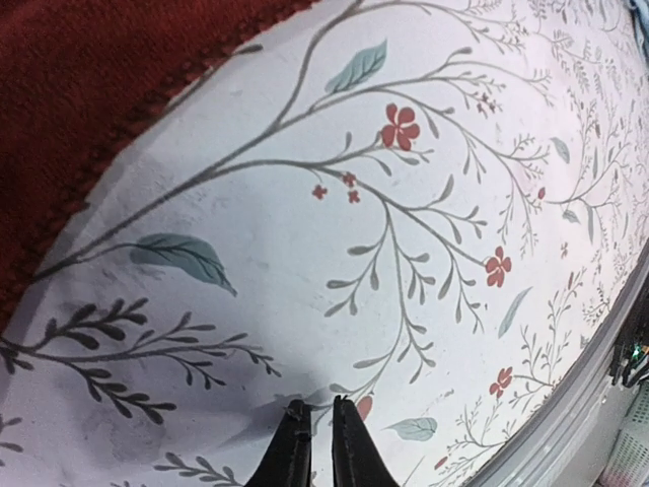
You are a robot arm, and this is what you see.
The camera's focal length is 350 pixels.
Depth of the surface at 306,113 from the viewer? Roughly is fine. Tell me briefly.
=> Depth: 0.09 metres.
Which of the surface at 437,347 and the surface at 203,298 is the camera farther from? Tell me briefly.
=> The surface at 437,347, by depth.
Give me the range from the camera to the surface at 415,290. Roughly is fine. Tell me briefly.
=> Roughly 0.11 metres.
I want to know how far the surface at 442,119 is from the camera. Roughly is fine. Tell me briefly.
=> The camera is 0.11 metres from the surface at 442,119.
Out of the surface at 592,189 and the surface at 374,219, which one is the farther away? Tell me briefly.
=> I think the surface at 592,189.
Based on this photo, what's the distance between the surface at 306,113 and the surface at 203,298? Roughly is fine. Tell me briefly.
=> Around 0.05 metres, point to point.
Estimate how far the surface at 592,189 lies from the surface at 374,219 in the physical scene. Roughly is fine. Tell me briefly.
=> My estimate is 0.18 metres.
